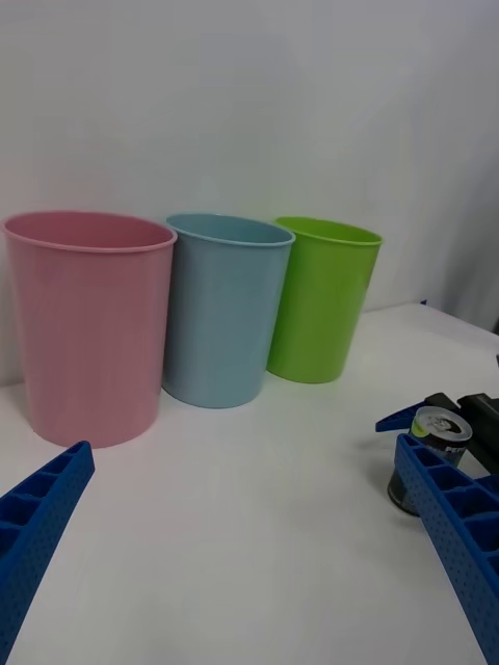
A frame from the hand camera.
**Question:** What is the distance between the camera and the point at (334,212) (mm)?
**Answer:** 738 millimetres.

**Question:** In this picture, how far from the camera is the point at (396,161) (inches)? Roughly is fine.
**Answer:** 31 inches.

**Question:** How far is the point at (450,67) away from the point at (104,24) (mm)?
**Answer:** 653 millimetres.

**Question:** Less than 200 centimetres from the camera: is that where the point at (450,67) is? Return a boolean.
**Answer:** True

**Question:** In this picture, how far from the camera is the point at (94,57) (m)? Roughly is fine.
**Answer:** 0.43 metres.

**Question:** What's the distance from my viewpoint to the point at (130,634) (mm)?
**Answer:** 276 millimetres.

